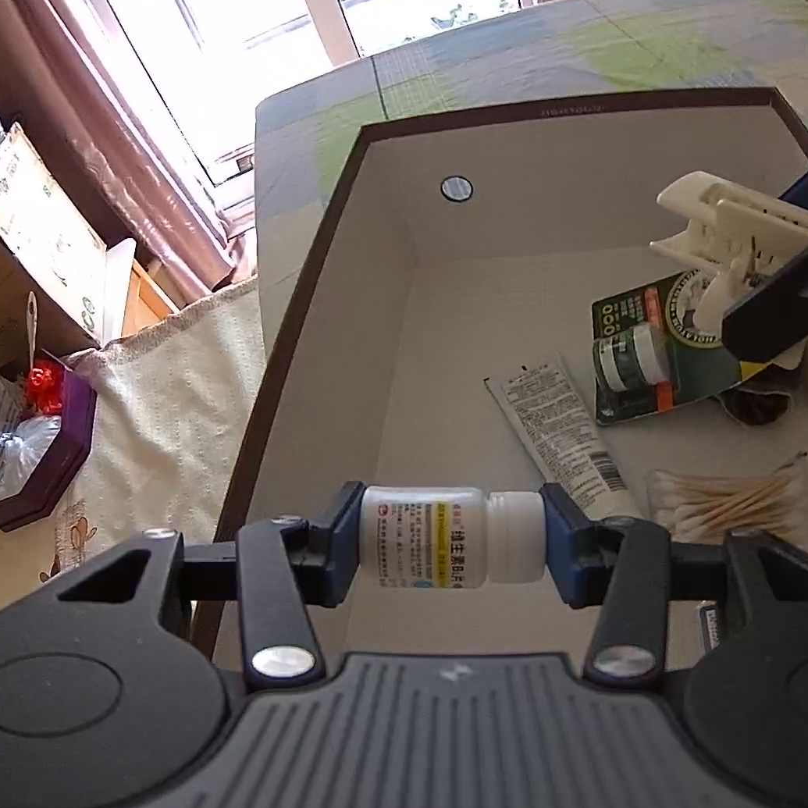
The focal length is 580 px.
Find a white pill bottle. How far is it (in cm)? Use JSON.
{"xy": [421, 538], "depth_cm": 13.1}
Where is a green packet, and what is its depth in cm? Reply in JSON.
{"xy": [702, 368], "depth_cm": 27.8}
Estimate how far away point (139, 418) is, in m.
0.769
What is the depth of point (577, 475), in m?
0.261
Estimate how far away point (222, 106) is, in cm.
168.9
